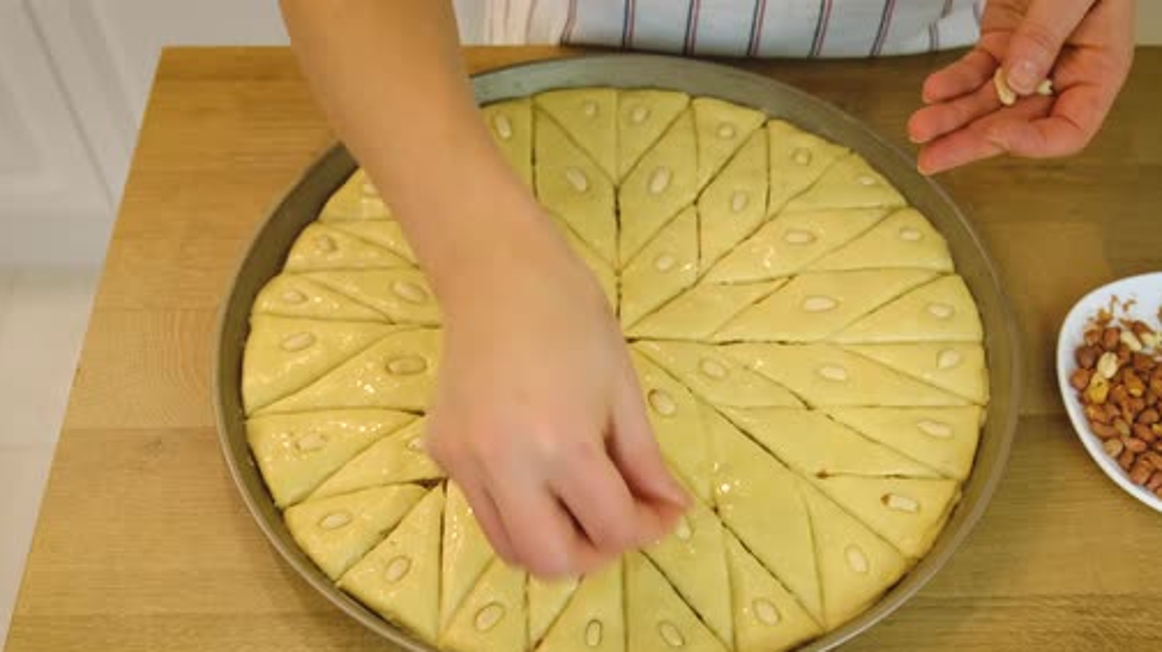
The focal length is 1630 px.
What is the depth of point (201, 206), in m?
0.822
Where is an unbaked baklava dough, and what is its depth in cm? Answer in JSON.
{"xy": [720, 358], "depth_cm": 78.0}
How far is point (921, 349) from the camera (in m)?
0.787
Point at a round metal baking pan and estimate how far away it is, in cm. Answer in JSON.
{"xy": [690, 84], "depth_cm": 84.9}
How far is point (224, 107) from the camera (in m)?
0.857
